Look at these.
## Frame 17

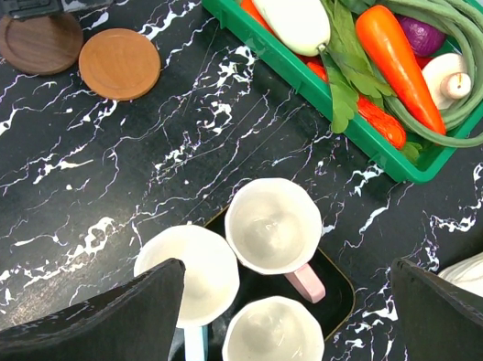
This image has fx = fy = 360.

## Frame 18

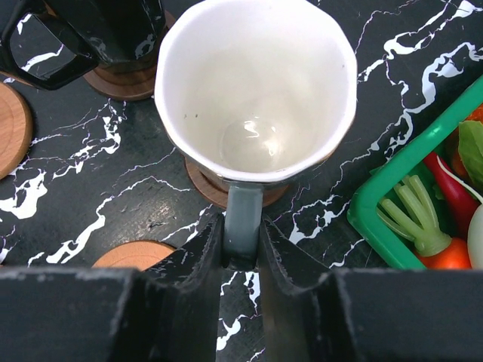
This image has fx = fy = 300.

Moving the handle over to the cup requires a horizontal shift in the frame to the right.
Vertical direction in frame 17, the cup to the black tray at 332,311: down.
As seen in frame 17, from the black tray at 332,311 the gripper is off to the left.
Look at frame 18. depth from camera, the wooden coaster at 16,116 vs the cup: farther
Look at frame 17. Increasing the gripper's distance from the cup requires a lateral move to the right.
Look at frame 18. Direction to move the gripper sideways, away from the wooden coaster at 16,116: right.
